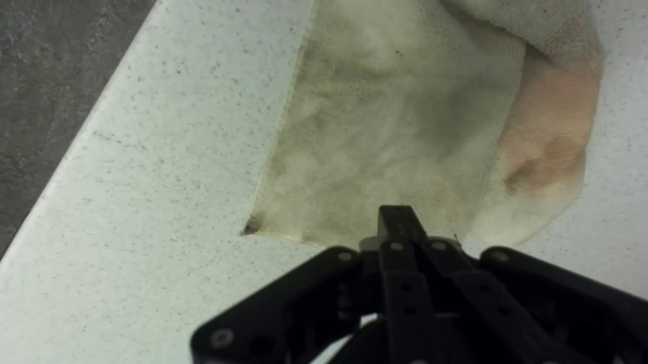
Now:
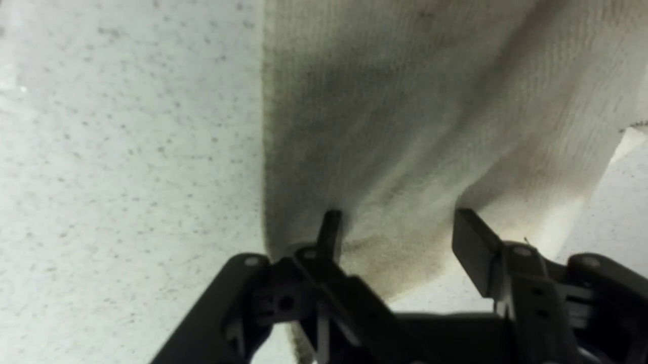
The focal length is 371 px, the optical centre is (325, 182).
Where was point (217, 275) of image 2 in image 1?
on the gripper
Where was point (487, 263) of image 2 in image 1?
on the gripper
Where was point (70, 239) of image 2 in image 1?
[51, 277]
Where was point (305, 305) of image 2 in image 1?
on the gripper
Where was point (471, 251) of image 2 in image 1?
on the gripper
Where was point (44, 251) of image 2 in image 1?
[38, 281]
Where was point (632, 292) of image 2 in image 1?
on the gripper
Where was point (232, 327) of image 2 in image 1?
on the gripper
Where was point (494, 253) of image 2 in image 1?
on the gripper
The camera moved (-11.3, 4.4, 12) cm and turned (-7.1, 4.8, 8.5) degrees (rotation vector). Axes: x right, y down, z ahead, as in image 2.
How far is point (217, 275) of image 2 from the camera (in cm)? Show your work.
Same point in image 1: it moves with the camera, so can't triangulate
Depth ≈ 11.1 cm
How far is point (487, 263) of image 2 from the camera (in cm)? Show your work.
Same point in image 1: it moves with the camera, so can't triangulate
Depth ≈ 13.8 cm
